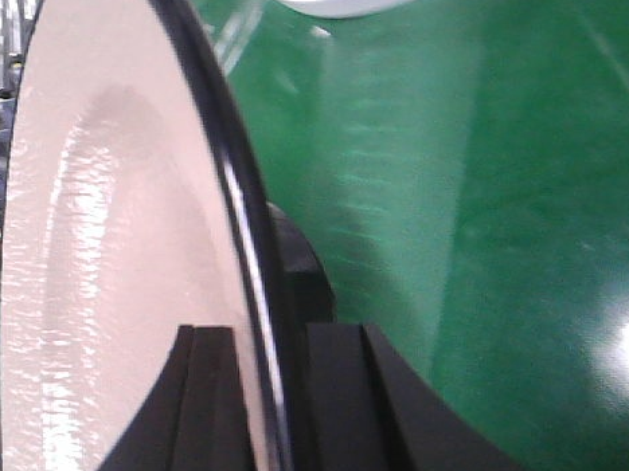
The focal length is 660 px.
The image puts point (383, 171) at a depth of 0.459 m.
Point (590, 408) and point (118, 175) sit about 0.240 m from each other.
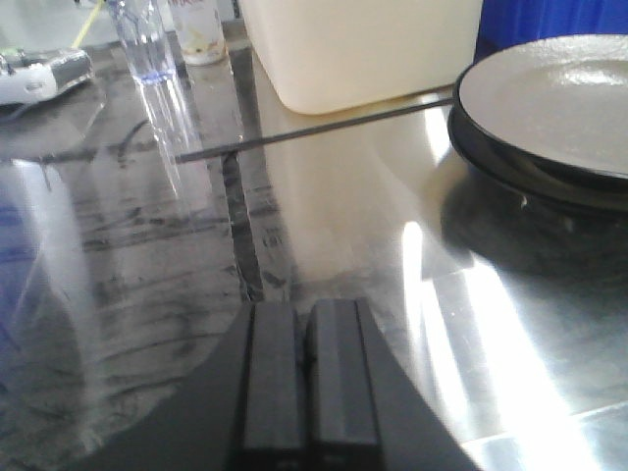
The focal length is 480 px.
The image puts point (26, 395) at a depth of 0.291 m.
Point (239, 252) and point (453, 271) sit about 0.156 m from each other.
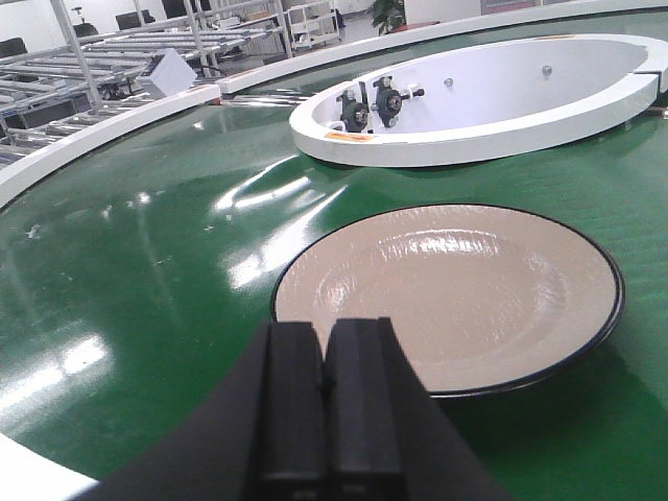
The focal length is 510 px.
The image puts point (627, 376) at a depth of 0.293 m.
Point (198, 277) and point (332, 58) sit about 1.187 m from each other.
